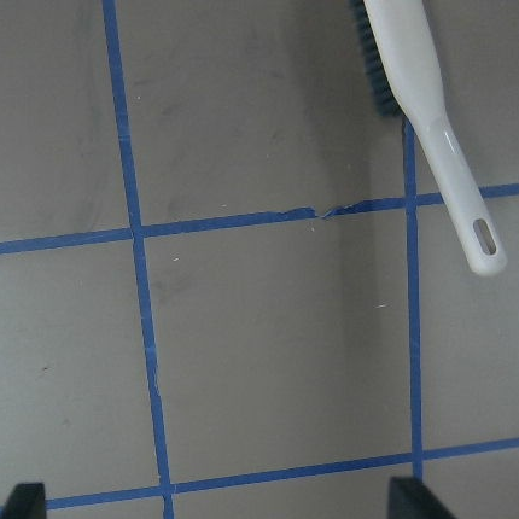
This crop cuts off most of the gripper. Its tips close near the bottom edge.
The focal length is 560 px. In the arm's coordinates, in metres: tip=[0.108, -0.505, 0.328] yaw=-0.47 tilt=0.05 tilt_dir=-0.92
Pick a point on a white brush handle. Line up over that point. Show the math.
White brush handle: pixel (400, 21)
Going straight down, the gripper lands at: (170, 313)
Gap right in the picture ≈ 0.168 m
Gap up in the picture ≈ 0.222 m
Picture right, in the arm's axes = (cos(yaw), sin(yaw)) = (cos(-0.47), sin(-0.47)) = (0.892, -0.453)
Picture up, in the arm's axes = (-sin(yaw), cos(yaw)) = (0.453, 0.892)
Move = gap right * picture right + gap up * picture up = 0.168 * (0.892, -0.453) + 0.222 * (0.453, 0.892) = (0.250, 0.122) m
Goal = tip + move = (0.108, -0.505) + (0.250, 0.122) = (0.358, -0.383) m
Length of the move = sqrt(0.250^2 + 0.122^2) = 0.278 m
Already lined up (within 0.02 m)? 0.278 >= 0.02, so no
